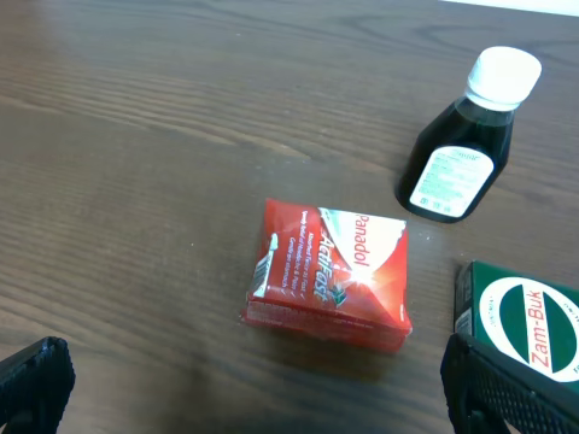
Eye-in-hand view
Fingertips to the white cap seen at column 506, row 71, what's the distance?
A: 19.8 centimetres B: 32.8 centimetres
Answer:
A
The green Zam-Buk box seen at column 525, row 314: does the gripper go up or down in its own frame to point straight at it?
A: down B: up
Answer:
A
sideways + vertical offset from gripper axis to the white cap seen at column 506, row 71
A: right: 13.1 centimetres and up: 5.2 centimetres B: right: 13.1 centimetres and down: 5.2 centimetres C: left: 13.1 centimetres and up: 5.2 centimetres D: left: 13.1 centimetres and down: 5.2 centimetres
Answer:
A
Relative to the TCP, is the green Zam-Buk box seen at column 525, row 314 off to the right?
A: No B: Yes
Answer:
B
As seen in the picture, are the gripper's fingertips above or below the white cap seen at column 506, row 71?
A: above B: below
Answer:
B
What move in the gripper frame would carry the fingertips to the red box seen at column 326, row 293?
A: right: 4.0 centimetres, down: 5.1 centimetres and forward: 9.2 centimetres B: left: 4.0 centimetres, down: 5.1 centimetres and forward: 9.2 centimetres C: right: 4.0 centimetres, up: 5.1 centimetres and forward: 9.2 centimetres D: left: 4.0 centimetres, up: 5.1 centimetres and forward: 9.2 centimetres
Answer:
A
